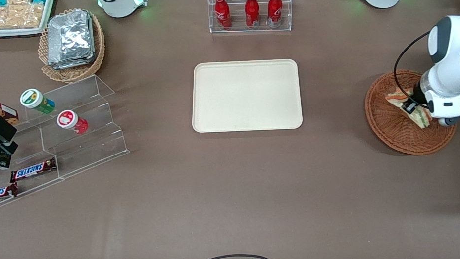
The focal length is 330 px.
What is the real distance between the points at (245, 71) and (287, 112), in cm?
21.6
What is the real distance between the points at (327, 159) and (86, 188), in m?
0.780
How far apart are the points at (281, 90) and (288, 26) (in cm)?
26.5
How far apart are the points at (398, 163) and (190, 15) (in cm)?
92.3
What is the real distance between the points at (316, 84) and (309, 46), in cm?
15.3
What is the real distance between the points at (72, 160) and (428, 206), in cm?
113.9
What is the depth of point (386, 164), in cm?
103.8
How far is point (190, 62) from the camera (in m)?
1.215
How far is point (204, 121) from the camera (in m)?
1.117
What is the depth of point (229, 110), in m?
1.128
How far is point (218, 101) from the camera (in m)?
1.143
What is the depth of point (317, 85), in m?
1.152
